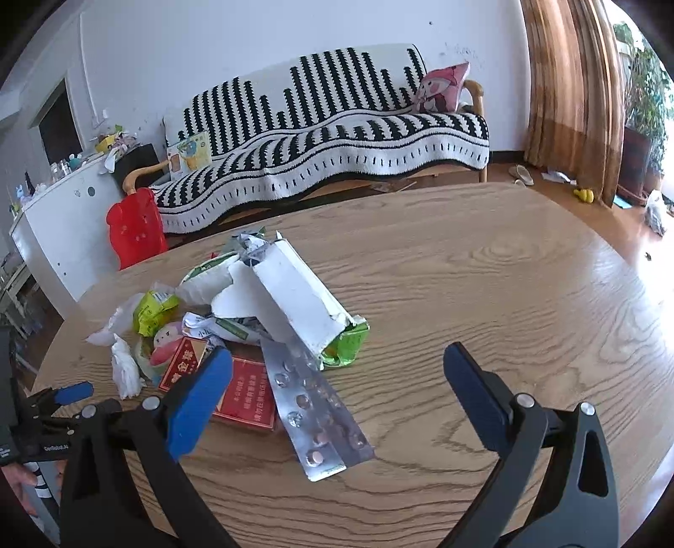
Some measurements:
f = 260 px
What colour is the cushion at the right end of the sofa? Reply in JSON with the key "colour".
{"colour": "pink"}

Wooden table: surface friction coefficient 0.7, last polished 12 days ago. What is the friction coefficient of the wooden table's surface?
0.7

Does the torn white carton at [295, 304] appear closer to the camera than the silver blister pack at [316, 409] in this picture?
nope

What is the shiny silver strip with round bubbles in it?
a blister pack

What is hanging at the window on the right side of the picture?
a curtain

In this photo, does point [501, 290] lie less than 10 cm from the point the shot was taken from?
nope

